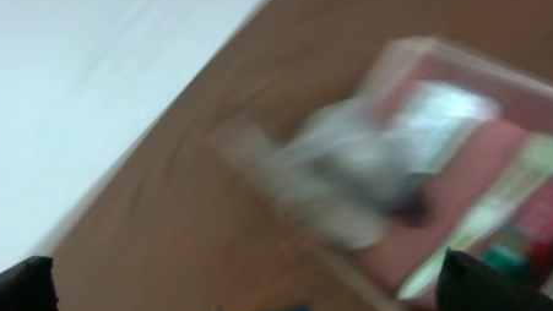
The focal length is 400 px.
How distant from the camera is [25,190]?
571 mm

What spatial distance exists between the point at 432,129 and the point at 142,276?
1.317ft

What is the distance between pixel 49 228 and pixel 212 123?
13.57 inches

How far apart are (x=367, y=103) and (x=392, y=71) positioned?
3.6cm

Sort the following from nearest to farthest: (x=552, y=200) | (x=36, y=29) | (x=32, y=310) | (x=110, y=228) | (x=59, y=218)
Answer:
(x=32, y=310)
(x=552, y=200)
(x=36, y=29)
(x=110, y=228)
(x=59, y=218)

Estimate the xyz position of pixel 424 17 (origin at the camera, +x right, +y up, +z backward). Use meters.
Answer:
(0.168, 0.158, -0.464)

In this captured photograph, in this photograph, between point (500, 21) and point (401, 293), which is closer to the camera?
point (401, 293)

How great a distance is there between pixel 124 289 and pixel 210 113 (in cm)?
27.3

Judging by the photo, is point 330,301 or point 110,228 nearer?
point 330,301

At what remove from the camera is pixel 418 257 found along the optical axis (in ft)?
1.230

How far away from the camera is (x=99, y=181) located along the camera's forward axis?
64.2 cm

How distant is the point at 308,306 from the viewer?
410mm

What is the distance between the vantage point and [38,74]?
47.8 centimetres

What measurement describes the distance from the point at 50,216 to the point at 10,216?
0.061 metres

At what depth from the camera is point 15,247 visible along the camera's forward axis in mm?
626

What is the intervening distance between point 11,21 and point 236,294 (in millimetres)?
407

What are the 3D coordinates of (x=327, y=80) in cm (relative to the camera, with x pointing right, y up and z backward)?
(6.2, 9.4, -49.9)

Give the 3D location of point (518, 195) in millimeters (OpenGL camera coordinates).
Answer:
(199, -32, -351)

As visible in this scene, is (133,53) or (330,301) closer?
(330,301)

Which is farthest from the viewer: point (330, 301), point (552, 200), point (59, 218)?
point (59, 218)

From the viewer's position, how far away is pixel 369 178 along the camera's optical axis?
1.009 ft

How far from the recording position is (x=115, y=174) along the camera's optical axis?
2.082 ft

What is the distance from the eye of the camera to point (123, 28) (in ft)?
1.661
